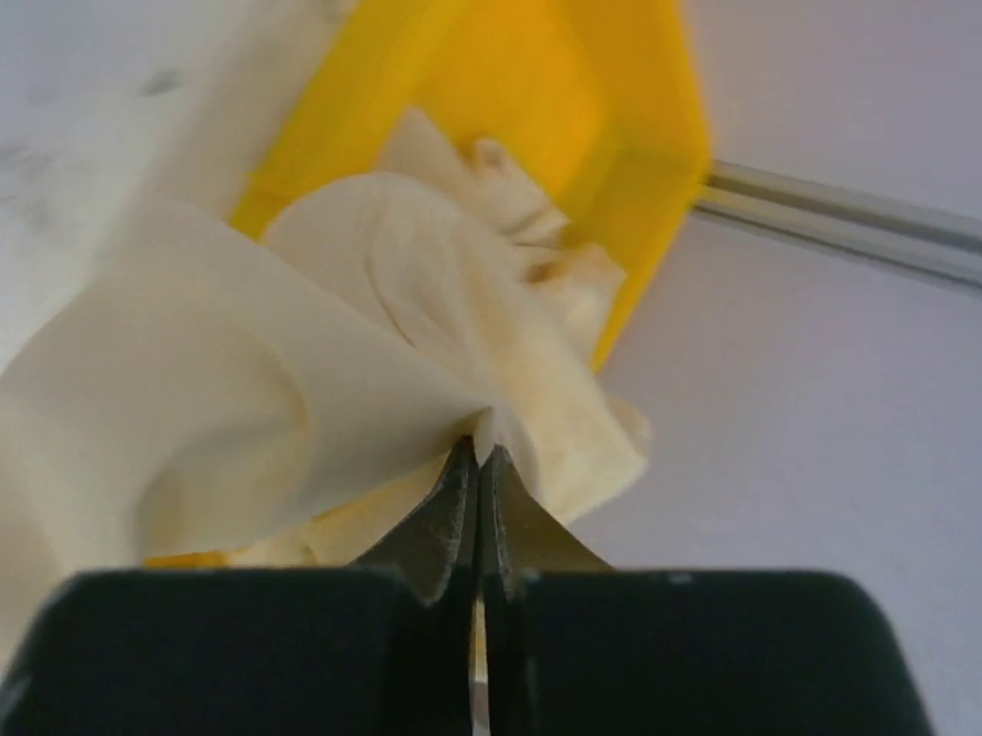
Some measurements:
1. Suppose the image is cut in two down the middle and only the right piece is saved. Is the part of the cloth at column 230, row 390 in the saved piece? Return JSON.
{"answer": "no"}
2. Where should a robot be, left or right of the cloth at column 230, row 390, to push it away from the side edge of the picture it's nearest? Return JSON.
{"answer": "left"}
